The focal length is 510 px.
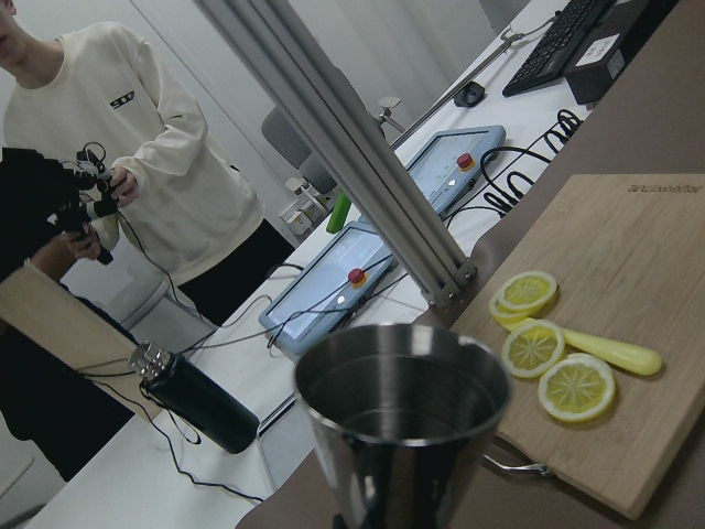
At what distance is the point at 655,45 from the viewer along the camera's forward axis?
741mm

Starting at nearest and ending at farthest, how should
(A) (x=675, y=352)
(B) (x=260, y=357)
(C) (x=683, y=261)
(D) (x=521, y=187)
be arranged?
(A) (x=675, y=352) → (C) (x=683, y=261) → (D) (x=521, y=187) → (B) (x=260, y=357)

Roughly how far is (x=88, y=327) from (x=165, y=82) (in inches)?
25.54

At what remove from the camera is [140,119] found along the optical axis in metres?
1.288

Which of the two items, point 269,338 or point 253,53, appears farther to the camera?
point 269,338

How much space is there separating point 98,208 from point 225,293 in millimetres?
454

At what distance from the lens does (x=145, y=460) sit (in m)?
0.971

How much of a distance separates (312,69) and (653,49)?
0.558 meters

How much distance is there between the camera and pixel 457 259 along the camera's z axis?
0.595m

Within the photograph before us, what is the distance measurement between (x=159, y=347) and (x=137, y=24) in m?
1.893

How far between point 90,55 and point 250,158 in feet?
4.121

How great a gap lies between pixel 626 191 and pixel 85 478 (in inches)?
44.04

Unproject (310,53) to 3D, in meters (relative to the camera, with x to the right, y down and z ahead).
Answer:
(-0.039, -0.197, 0.470)

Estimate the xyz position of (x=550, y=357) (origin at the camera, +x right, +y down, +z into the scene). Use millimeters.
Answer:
(167, 76, 434)

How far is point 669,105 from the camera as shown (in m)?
0.625

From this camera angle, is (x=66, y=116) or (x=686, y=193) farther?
(x=66, y=116)

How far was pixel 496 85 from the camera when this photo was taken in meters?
1.258

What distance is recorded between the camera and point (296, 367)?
0.603 feet

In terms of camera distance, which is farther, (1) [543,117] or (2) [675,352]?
(1) [543,117]

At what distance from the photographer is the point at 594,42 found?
0.950 m

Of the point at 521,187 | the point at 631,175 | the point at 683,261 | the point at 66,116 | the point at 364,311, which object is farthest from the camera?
the point at 66,116

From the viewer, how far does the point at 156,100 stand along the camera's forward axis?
4.215ft

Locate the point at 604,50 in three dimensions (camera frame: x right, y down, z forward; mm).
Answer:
(444, -384, 903)
